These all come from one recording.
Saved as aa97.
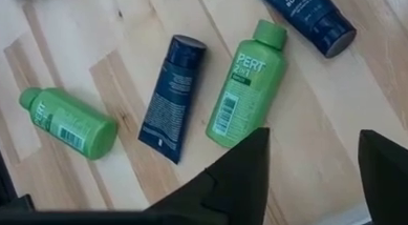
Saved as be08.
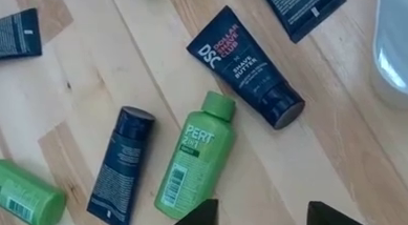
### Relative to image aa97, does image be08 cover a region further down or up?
up

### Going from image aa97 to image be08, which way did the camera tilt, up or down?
up

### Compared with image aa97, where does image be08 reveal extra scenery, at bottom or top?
top

